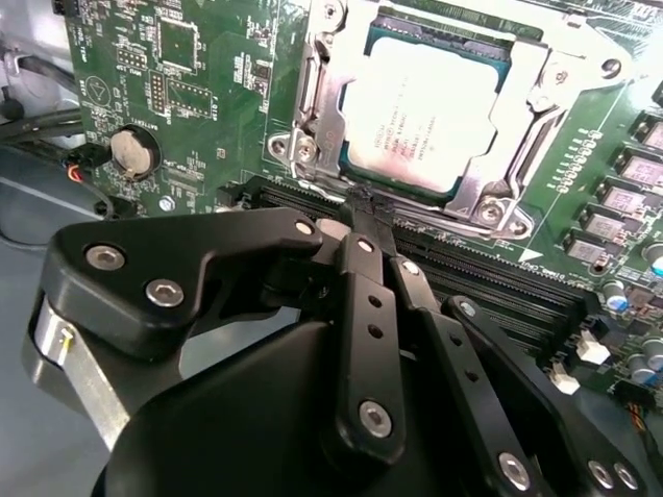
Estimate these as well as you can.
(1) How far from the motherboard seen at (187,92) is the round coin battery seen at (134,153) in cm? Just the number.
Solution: 3.9
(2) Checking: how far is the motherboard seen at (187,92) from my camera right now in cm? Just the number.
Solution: 16.0
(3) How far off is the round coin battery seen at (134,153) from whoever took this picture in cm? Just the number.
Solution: 17.7
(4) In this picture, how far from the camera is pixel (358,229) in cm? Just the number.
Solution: 13.6
